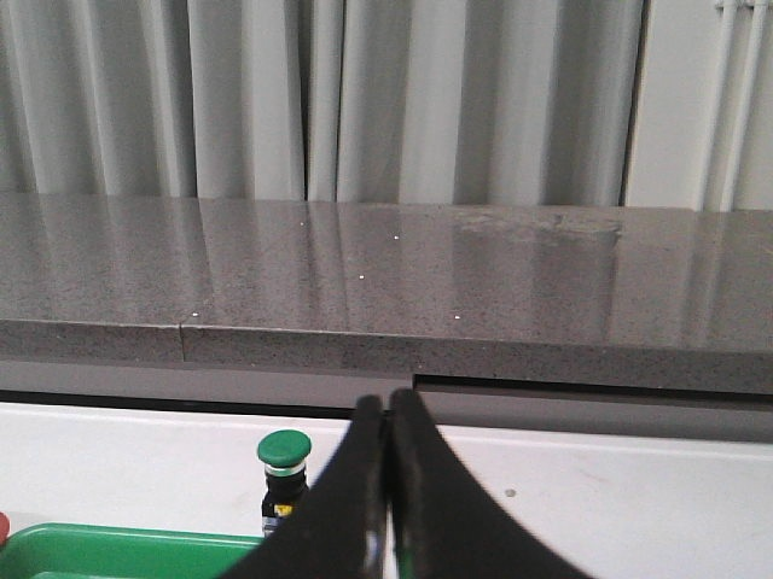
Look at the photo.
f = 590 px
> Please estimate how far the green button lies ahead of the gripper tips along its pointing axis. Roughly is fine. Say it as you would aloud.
Twenty-five centimetres
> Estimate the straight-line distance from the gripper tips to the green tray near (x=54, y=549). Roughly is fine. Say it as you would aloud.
Forty-one centimetres
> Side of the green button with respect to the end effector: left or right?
Left
